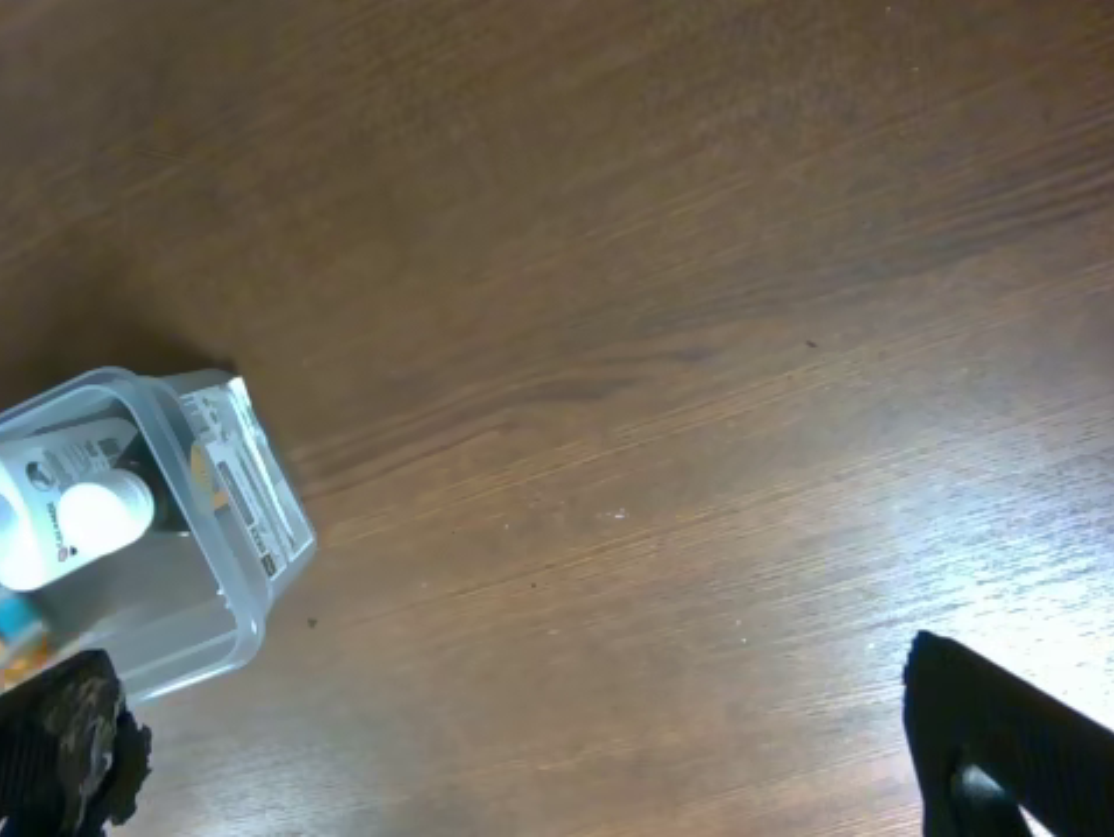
Question: Could you tell me the width of the white cap @ (108, 502)?
Answer: about 34 mm

Question: Order the white bottle and the container by distance to the camera: which is closest?
Answer: the white bottle

